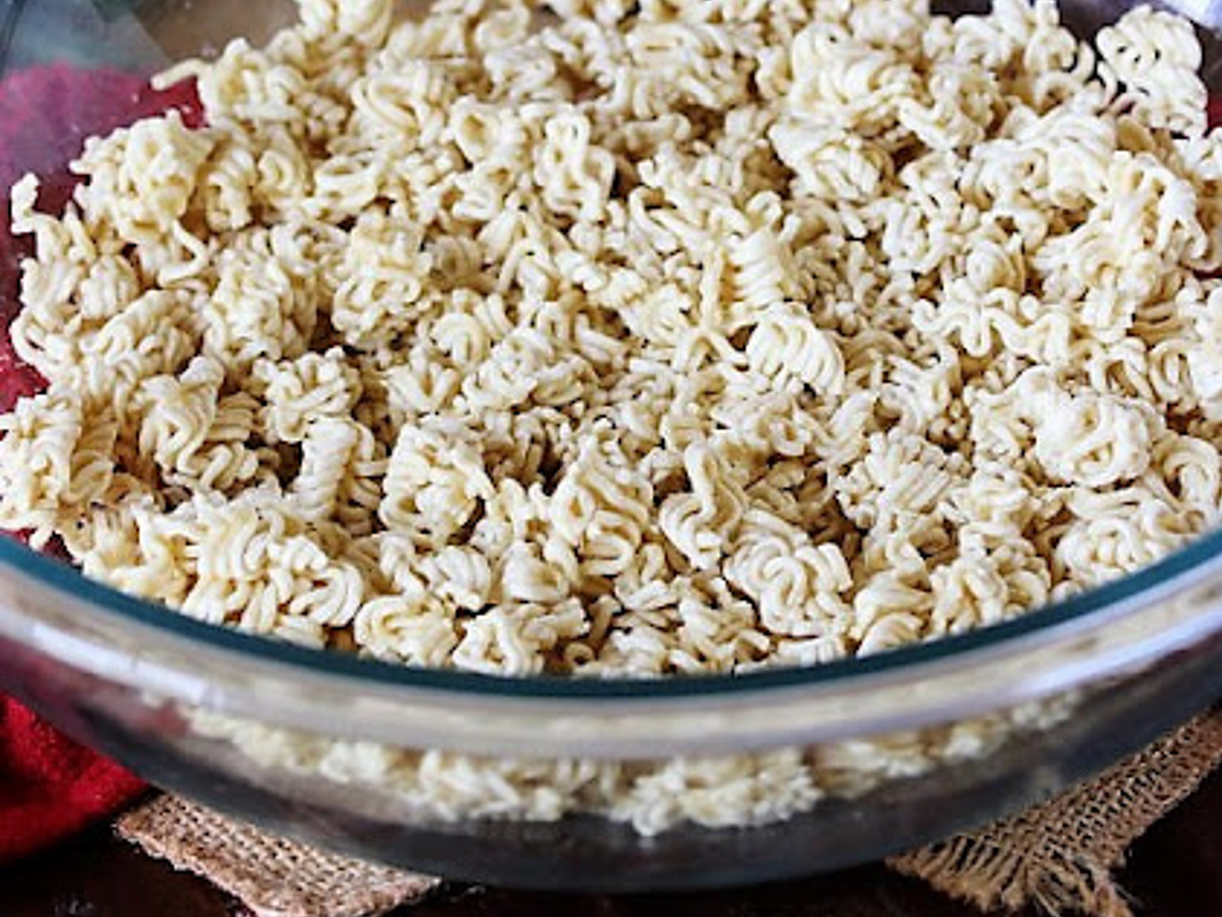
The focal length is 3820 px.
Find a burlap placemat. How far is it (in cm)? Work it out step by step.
Location: (965, 869)
Edge pixels: (146, 851), (1217, 764)
Size in pixels = √((1217 - 146)² + (851 - 764)²) = 1075 px
Physical size ≈ 19.0 cm
Distance = focal length × physical size / size in pixels = 3820 × 19.0 / 1075 = 67.5 cm
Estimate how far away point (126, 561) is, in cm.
67.1
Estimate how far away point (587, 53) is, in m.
0.77
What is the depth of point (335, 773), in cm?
60.8
